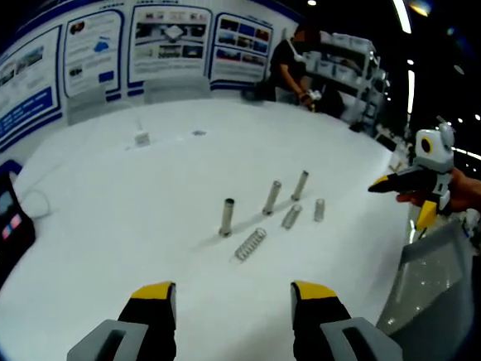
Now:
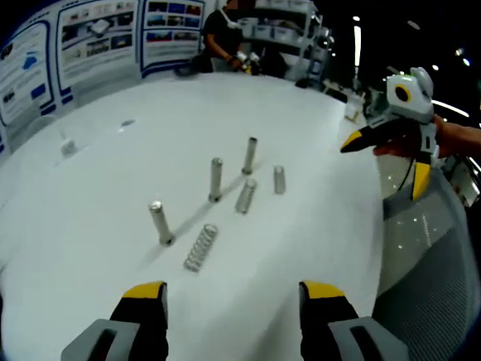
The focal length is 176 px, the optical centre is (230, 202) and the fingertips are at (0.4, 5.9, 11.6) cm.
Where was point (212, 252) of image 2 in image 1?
[257, 250]
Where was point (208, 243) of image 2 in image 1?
[256, 243]
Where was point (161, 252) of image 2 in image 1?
[218, 241]
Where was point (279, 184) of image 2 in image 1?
[318, 213]
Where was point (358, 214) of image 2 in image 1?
[378, 252]
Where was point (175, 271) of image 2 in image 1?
[224, 259]
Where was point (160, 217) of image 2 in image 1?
[229, 211]
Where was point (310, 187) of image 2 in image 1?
[343, 221]
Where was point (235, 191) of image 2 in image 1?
[283, 211]
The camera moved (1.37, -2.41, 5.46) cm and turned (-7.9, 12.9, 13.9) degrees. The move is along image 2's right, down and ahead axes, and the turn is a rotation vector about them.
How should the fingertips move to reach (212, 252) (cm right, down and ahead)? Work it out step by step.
Same point in image 1: (257, 250)
Lens distortion: small
Without the rotation = (257, 250) rotated by (7.9, -12.9, -13.9) degrees = (225, 222)
Disparity in y = 222 - 252 = -30 px
Pixels from centre = 222 - 202 = 20 px
Depth = (focal length · move down - pixels from centre · move ahead) / disparity = (176 · (-2.41) - 20 · 5.46) / (-30) = (-424.16 - 109.2) / (-30) = -533.36 / (-30) = 17.8 cm
Right of the camera ≈ -1.9 cm
Down from the camera ≈ 5.3 cm
From the fingertips = (right, down, depth) - fingertips = (-1.9, 5.3, 17.8) - (0.4, 5.9, 11.6) = (-2.3, -0.6, 6.2) cm
Between the fingers? no
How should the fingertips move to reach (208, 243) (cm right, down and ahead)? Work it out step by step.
Same point in image 1: (256, 243)
Lens distortion: small
Without the rotation = (256, 243) rotated by (7.9, -12.9, -13.9) degrees = (222, 215)
Disparity in y = 215 - 243 = -28 px
Pixels from centre = 215 - 202 = 13 px
Depth = (focal length · move down - pixels from centre · move ahead) / disparity = (176 · (-2.41) - 13 · 5.46) / (-28) = (-424.16 - 70.98) / (-28) = -495.14 / (-28) = 17.7 cm
Right of the camera ≈ -2.3 cm
Down from the camera ≈ 4.3 cm
From the fingertips = (right, down, depth) - fingertips = (-2.3, 4.3, 17.7) - (0.4, 5.9, 11.6) = (-2.7, -1.6, 6.1) cm
Between the fingers? no
